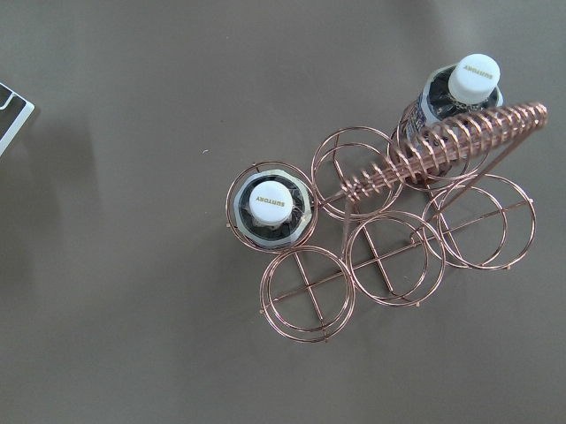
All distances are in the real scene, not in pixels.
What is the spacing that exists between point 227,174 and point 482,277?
0.323 metres

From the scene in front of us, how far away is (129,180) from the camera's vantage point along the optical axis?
512mm

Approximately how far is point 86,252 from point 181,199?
0.440 ft

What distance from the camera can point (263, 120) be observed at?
1.674 feet

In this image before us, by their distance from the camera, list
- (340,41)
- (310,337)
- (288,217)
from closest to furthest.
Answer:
(288,217) < (310,337) < (340,41)

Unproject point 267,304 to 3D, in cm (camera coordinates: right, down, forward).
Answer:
(-1.9, 10.6, 48.6)

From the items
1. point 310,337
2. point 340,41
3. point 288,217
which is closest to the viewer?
point 288,217

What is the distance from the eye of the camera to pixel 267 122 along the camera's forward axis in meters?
0.510

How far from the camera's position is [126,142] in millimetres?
518

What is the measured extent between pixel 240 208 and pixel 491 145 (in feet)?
0.621

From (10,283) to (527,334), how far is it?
24.29 inches

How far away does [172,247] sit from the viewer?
49.9cm

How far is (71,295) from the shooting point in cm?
50.0

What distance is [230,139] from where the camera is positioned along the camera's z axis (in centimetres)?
51.0

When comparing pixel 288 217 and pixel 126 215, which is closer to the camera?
pixel 288 217

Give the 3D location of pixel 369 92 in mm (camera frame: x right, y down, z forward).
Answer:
(105, -150, 506)

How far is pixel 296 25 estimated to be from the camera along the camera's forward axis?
52.1 cm

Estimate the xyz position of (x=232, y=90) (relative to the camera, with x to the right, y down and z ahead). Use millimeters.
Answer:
(-64, -156, 517)

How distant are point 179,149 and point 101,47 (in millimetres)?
176

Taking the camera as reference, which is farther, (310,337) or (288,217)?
(310,337)

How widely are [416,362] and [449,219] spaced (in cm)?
16.9

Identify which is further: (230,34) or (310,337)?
(230,34)

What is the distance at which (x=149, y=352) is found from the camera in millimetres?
487
